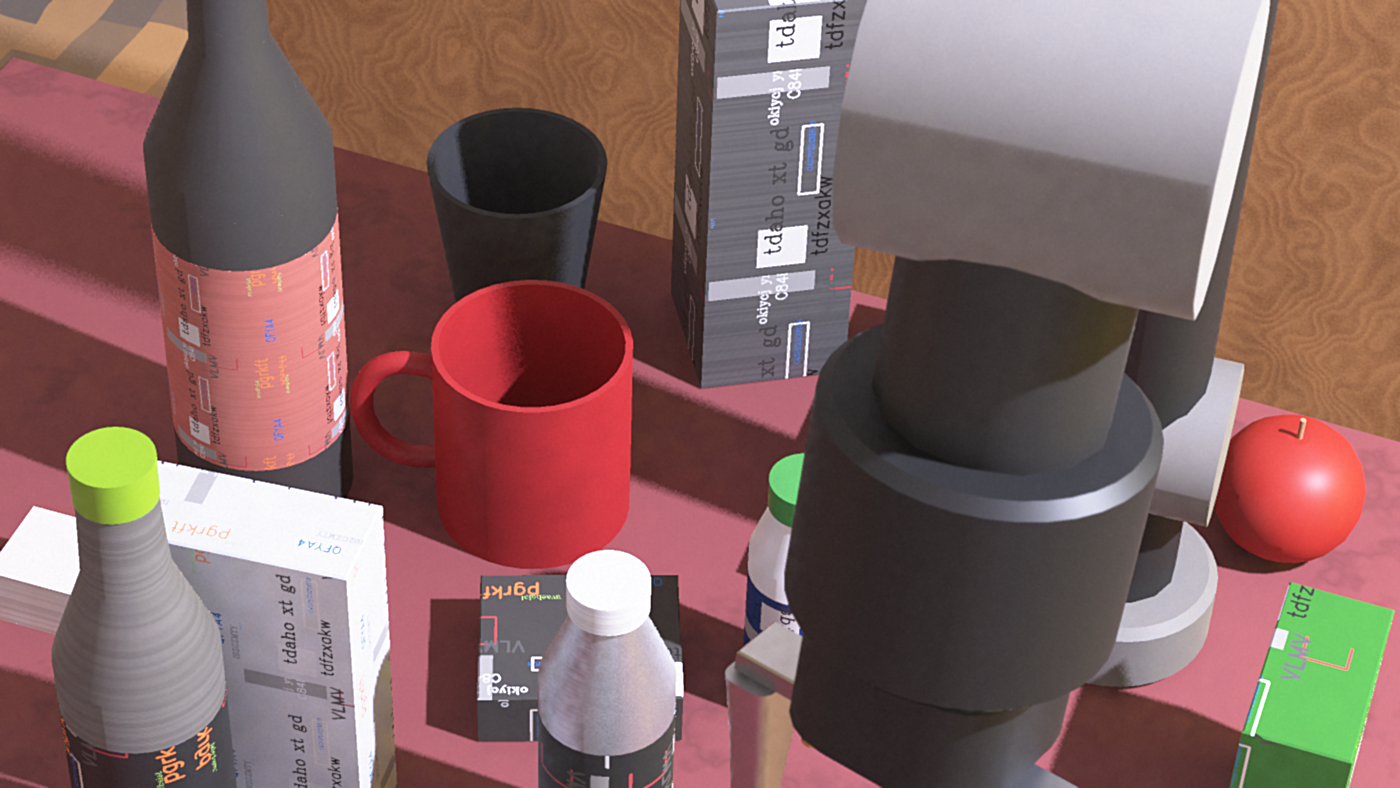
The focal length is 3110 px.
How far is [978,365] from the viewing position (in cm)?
62.3

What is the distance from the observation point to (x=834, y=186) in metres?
0.603

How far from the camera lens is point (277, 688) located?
1.159 m

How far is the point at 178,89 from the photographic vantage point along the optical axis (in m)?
1.221

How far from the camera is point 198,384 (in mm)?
1297

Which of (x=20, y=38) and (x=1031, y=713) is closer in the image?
(x=1031, y=713)

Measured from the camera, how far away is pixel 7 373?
56.03 inches

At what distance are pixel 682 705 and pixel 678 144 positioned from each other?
0.939ft

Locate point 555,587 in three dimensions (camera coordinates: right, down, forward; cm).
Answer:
(-6.0, 8.1, 129.5)

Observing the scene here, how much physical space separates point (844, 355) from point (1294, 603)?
57.6cm

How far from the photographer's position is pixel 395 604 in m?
1.322

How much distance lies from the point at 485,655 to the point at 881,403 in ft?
2.092

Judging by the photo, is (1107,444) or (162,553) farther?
(162,553)

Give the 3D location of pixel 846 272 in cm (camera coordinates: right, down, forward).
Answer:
(6.6, -5.5, 140.0)

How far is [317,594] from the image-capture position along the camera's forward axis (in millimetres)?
1119

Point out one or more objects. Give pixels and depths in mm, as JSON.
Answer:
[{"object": "bottle", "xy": [606, 684], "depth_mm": 1118}]

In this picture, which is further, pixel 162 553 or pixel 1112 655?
pixel 1112 655

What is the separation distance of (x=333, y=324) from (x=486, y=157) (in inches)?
6.85
